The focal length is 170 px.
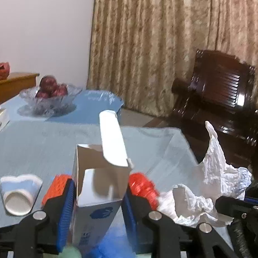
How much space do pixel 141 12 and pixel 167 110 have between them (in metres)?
1.381

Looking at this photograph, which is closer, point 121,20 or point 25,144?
point 25,144

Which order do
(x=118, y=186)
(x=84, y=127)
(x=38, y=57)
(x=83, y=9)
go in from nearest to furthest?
(x=118, y=186) → (x=84, y=127) → (x=38, y=57) → (x=83, y=9)

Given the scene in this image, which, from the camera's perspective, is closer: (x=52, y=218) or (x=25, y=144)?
(x=52, y=218)

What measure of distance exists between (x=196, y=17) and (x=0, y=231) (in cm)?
227.6

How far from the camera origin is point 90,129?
50.7 centimetres

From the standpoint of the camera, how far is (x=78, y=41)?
2162 millimetres

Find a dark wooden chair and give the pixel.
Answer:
[215, 90]

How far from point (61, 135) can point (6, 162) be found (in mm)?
185

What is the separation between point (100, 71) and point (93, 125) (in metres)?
2.148

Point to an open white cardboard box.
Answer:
(100, 182)

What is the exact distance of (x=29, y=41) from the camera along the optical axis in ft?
4.818

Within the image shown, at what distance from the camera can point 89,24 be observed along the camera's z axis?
2.248m

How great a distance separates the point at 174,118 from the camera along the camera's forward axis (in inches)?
53.53

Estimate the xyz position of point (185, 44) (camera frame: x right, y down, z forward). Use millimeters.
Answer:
(716, -1011, 1824)

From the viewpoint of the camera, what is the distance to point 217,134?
120.0 centimetres

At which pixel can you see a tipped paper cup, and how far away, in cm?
[19,193], 21.5 cm

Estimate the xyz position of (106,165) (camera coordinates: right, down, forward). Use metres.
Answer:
(-0.013, 0.022, 0.101)

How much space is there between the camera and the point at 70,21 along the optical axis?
1.886 metres

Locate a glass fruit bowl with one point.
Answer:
(51, 99)

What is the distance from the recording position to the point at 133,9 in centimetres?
194.3
